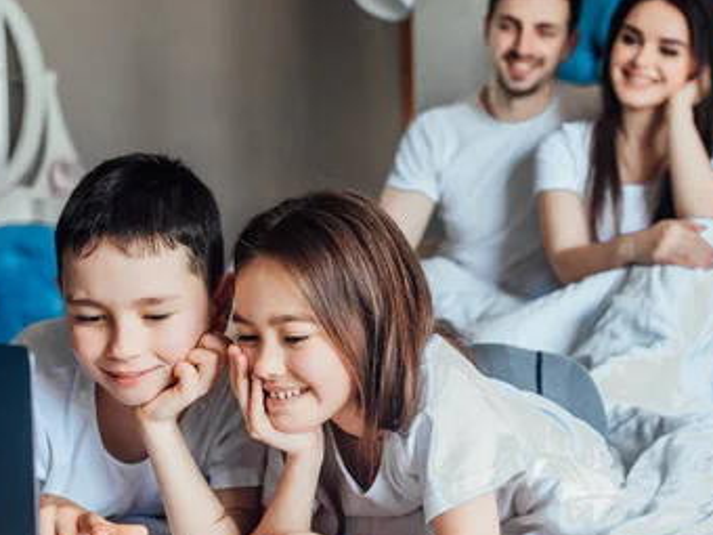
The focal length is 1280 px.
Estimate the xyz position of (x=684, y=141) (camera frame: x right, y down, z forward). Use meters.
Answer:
(0.53, -0.20, 2.11)

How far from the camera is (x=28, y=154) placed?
373cm

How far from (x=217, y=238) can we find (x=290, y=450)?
10.7 inches

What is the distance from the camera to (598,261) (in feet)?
6.81

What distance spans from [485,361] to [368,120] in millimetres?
3103

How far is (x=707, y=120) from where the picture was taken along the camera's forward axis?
7.21ft

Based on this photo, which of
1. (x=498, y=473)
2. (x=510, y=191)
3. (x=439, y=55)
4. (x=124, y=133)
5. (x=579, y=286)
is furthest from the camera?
(x=124, y=133)

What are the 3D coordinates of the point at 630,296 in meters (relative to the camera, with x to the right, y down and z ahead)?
(0.41, 0.04, 1.94)

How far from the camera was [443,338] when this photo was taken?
133 centimetres

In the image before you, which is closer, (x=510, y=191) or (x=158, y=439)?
(x=158, y=439)

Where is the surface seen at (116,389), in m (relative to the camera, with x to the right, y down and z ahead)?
(-0.23, 0.12, 1.21)

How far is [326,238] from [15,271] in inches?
77.7

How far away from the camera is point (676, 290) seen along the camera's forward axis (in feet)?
6.24

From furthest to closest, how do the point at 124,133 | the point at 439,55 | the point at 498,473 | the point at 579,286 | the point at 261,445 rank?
the point at 124,133
the point at 439,55
the point at 579,286
the point at 261,445
the point at 498,473

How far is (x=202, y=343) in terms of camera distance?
121 centimetres

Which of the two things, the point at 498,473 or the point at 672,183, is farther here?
the point at 672,183

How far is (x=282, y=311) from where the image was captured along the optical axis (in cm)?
110

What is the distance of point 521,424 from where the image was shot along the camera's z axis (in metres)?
1.28

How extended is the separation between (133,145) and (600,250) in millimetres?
2296

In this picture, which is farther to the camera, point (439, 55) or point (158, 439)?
point (439, 55)

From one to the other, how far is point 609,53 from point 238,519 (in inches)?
48.5

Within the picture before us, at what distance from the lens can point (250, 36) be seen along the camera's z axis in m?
4.32

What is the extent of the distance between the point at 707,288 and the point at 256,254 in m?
1.00
